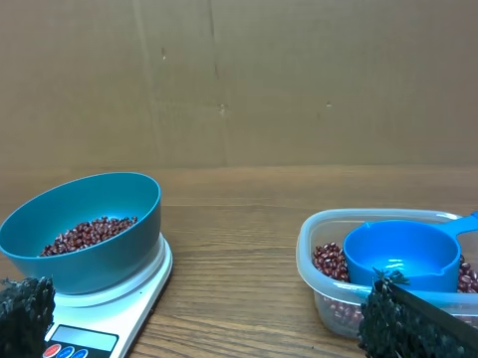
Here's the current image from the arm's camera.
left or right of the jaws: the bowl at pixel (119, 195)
Left
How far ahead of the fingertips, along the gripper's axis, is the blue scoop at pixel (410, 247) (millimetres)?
176 mm
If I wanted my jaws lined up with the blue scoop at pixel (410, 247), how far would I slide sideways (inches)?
Right by 7.3 in
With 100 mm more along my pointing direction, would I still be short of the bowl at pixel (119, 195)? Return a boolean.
True
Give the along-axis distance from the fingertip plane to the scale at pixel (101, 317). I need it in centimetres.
15.1 cm
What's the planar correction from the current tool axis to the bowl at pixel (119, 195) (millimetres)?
Left by 124 mm, down by 124 mm
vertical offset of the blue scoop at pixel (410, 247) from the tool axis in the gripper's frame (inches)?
Down by 4.5 in
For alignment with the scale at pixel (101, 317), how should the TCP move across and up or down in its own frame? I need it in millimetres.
Left by 107 mm, down by 179 mm
